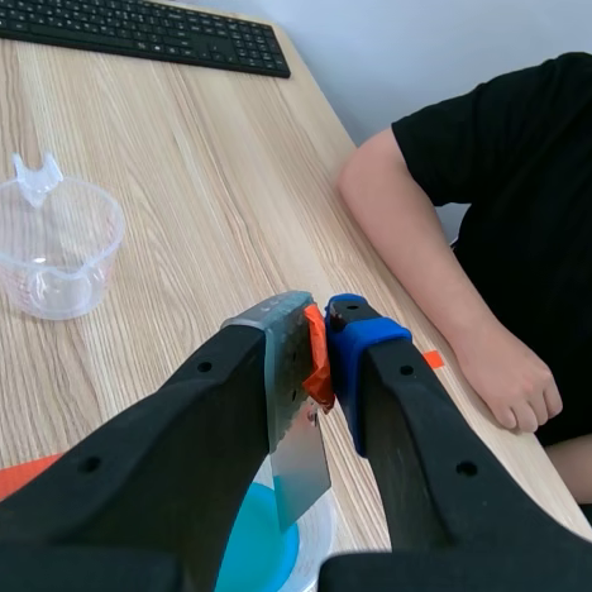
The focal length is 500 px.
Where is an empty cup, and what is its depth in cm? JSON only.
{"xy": [51, 247], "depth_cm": 43.5}
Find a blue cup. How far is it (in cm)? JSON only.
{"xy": [261, 557], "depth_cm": 34.5}
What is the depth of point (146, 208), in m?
0.504
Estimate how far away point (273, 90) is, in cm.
71.4
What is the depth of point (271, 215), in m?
0.569
